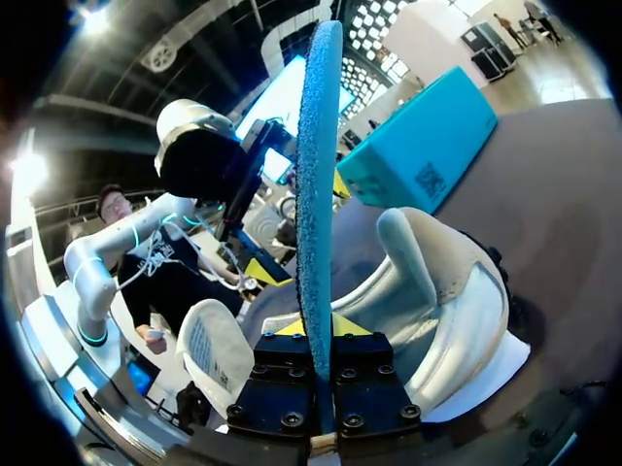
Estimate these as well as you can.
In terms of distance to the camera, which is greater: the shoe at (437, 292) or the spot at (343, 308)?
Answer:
spot at (343, 308)
